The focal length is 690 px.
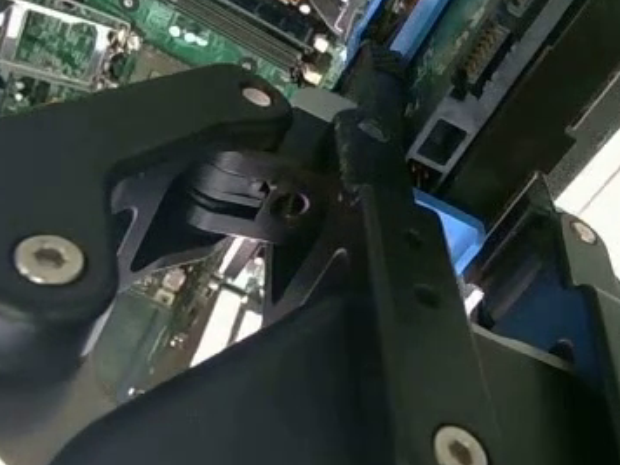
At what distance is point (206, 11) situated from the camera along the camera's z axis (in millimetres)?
382

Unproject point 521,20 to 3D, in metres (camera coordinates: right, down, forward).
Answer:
(0.035, -0.035, 0.110)

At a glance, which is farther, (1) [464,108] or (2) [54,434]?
(1) [464,108]

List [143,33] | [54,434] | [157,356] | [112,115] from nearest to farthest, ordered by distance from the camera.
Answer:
[54,434], [112,115], [143,33], [157,356]

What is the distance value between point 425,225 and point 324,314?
0.77 inches

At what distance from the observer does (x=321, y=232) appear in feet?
0.341

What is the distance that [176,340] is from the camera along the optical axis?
458 millimetres

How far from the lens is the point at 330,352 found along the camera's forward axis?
7.8 centimetres

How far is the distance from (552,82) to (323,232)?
48 millimetres

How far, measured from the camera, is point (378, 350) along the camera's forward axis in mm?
72

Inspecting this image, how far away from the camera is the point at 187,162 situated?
0.095 meters

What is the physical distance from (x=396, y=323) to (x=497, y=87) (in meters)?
0.059

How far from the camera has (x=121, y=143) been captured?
0.285 ft

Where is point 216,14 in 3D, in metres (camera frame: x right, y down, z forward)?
(-0.052, -0.121, 0.382)

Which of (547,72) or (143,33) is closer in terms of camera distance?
(547,72)

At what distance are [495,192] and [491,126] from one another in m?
0.014

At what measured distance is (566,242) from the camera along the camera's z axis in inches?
4.43

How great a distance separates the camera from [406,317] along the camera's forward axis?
7.6 centimetres

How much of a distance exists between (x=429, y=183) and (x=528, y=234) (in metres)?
0.020

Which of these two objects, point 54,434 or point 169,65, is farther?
point 169,65

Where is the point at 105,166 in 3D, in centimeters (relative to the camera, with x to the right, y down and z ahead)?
(-2.3, -0.8, 8.3)

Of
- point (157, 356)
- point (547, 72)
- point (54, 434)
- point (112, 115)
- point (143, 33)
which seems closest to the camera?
point (54, 434)
